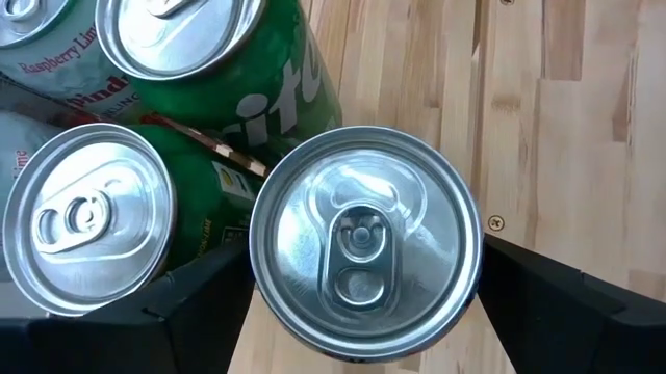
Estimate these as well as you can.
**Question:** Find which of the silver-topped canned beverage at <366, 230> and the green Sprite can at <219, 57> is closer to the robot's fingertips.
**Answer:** The silver-topped canned beverage.

